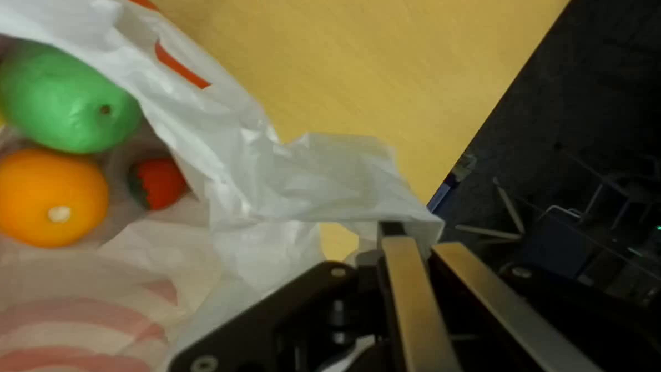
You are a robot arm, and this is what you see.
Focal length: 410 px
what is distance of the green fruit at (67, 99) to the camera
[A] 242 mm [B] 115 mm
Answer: A
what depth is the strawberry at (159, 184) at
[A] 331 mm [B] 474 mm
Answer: A
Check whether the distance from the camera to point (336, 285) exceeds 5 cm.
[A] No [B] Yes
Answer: B
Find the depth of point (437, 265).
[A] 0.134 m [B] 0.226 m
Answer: A
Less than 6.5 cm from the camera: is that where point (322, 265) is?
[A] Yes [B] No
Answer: B
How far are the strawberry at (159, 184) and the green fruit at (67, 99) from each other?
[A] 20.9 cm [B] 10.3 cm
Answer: B
